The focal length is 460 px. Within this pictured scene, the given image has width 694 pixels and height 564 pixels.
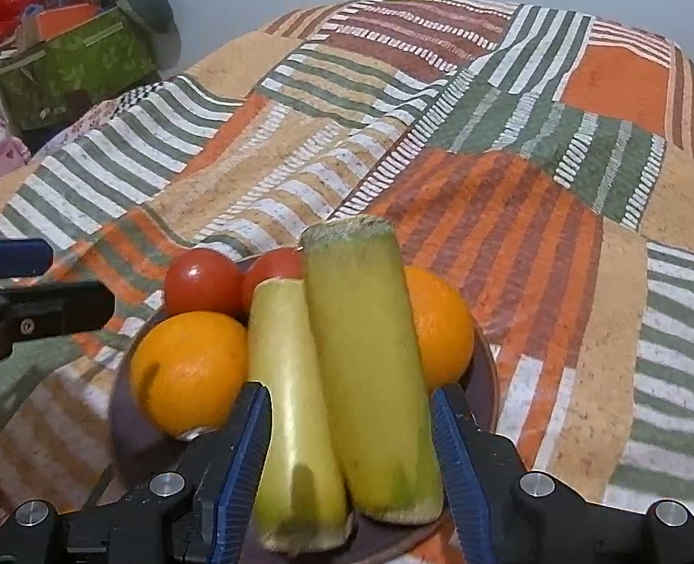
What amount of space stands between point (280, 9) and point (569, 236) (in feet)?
4.268

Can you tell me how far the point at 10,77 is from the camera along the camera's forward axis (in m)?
1.149

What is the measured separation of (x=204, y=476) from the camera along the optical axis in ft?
0.256

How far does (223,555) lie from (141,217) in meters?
0.305

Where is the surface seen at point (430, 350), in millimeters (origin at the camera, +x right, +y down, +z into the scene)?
(34, 28, 187)

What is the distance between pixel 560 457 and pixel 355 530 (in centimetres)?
9.7

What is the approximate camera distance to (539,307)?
243mm

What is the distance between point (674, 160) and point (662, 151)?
0.015 m

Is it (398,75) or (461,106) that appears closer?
(461,106)

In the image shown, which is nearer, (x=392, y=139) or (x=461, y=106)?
(x=392, y=139)

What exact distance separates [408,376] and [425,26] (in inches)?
18.83

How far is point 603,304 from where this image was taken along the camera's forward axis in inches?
9.34

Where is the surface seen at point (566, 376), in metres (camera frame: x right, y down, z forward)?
(0.108, 0.046, 0.208)

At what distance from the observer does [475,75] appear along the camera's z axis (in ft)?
1.383

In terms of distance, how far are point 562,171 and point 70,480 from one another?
1.279ft

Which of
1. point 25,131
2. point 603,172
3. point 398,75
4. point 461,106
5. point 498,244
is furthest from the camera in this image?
point 25,131

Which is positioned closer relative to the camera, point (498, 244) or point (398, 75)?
point (498, 244)

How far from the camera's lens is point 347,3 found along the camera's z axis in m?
0.530

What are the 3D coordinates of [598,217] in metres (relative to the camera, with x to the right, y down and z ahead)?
(0.195, -0.050, 0.321)

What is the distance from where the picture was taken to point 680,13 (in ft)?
2.710

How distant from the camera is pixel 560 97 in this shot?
396 mm

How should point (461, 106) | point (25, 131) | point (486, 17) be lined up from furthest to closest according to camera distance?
point (25, 131) → point (486, 17) → point (461, 106)

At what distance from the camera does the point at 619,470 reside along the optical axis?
6.90 inches
